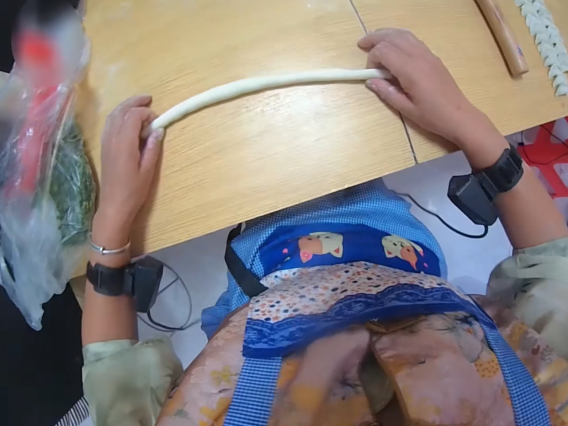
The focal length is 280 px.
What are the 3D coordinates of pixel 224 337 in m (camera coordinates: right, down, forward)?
(-0.053, 0.106, 0.217)

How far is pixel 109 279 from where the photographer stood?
0.901 ft

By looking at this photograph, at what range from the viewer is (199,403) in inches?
6.31

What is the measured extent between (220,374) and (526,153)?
4.287ft

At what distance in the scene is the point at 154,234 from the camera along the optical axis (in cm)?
33.0

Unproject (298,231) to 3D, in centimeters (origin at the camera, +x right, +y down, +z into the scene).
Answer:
(2.2, 2.8, 42.1)

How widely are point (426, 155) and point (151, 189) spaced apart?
0.335 metres

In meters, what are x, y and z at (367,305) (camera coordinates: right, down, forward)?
(0.065, 0.075, 0.206)

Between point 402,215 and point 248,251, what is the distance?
268 mm

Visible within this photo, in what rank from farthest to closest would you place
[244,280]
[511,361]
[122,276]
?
[244,280], [122,276], [511,361]

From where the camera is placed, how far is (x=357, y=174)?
0.294 m

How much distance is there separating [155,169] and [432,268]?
1.365 ft

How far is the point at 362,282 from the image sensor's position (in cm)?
24.8

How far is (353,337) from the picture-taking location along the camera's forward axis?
0.180 metres

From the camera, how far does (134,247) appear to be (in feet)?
1.095

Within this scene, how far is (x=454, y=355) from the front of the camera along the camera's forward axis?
14.0cm

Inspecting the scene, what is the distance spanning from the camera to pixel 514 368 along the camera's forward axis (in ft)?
0.409

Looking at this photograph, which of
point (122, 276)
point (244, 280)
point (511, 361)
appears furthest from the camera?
point (244, 280)

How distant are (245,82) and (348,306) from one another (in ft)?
0.841

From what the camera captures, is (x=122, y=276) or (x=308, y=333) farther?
(x=122, y=276)

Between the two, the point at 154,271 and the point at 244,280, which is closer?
the point at 154,271

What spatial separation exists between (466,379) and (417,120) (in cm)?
24.5
